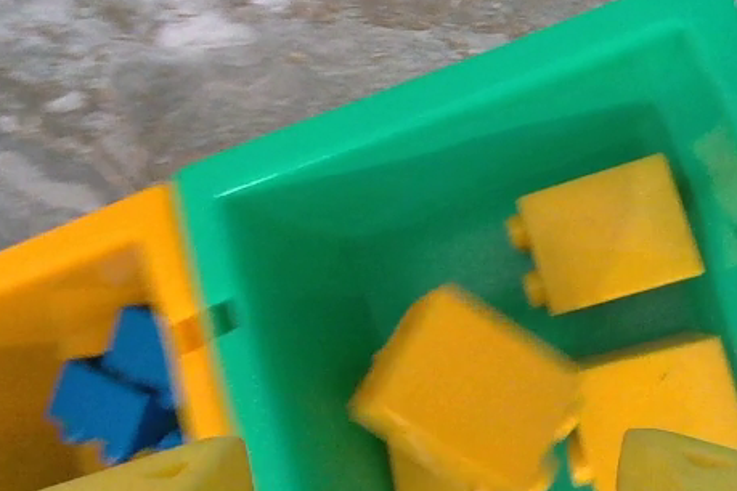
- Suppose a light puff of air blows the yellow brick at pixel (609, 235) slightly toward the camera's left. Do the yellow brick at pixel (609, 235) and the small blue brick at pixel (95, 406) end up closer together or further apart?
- Closer together
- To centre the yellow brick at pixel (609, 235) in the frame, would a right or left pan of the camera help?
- Right
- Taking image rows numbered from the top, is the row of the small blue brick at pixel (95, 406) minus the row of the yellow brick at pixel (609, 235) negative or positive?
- Positive
